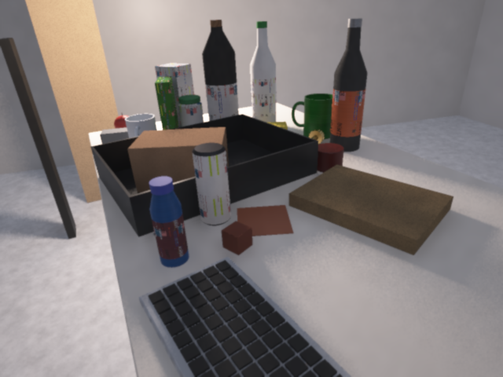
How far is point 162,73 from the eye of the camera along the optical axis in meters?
0.980

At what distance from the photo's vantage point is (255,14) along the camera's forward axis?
294.2cm

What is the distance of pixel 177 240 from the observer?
0.472 meters

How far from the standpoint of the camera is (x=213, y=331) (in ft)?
1.198

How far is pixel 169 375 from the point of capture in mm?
341

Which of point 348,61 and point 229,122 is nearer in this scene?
point 348,61

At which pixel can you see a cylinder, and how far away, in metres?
(329, 156), 0.729 metres

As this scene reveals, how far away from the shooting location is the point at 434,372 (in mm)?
331

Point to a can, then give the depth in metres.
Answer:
[212, 183], 0.540 metres

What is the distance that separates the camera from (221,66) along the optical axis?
2.877 feet

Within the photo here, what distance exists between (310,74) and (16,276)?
9.288ft

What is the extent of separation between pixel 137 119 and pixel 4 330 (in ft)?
3.937

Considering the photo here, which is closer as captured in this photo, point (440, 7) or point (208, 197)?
point (208, 197)

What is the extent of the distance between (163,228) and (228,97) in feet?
1.812

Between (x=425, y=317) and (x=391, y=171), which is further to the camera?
(x=391, y=171)

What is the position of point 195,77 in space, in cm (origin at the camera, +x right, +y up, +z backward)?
(-50.4, 99.8, -304.1)

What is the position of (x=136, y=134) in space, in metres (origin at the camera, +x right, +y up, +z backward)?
(-0.291, 0.136, -0.856)

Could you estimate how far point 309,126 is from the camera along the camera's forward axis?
37.09 inches

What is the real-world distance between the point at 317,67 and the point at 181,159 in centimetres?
295.2
